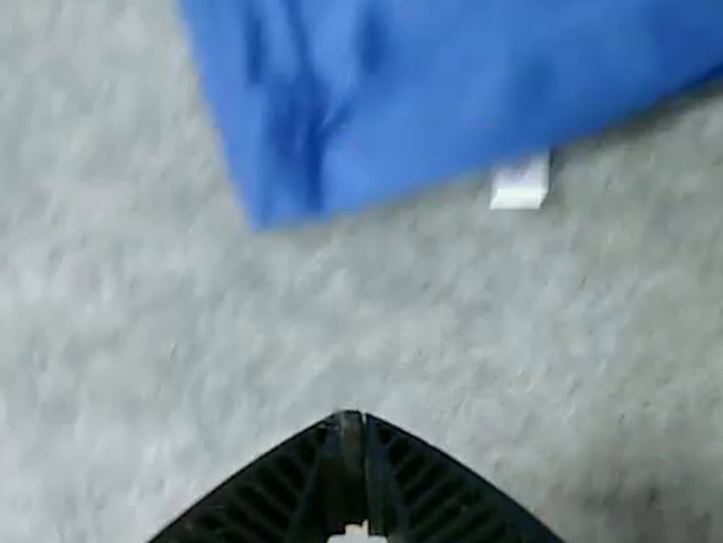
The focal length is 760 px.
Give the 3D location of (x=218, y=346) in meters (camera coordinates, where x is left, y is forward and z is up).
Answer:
(0.043, 0.231, -0.023)

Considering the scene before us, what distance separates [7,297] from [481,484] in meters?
0.179

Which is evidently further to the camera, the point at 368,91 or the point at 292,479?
the point at 368,91

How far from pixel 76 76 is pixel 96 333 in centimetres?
7.4

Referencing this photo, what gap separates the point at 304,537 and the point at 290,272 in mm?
126

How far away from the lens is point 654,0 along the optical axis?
199 millimetres

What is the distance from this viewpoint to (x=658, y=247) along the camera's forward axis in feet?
0.700

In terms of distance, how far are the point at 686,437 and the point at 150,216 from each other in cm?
17.0

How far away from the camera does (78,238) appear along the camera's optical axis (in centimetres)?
23.1

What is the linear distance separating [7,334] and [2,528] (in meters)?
0.064

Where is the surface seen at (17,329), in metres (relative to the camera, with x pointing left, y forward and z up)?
(0.104, 0.236, -0.018)

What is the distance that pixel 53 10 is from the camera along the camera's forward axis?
222 millimetres

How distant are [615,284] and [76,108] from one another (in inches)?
6.36

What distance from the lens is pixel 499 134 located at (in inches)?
8.12

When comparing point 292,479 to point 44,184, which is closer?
point 292,479

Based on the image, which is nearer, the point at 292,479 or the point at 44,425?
the point at 292,479

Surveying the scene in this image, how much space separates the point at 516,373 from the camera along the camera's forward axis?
0.222m

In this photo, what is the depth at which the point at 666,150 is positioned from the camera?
0.689 feet

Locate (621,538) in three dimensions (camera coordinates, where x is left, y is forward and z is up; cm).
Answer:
(-7.8, 22.6, -8.1)

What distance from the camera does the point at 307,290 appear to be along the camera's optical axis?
226mm

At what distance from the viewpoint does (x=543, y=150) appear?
212mm
